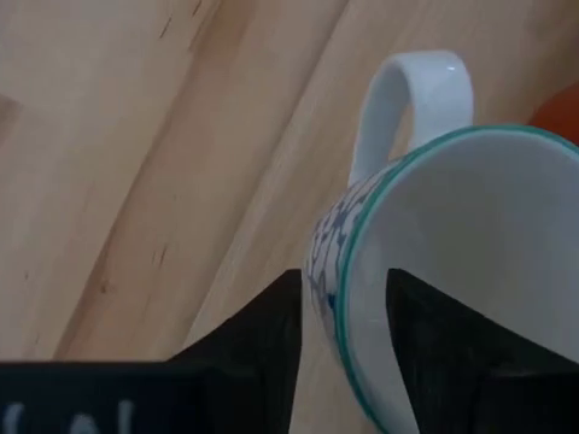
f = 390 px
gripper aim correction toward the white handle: Right by 19 millimeters, then up by 56 millimeters
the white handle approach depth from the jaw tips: 15 millimeters
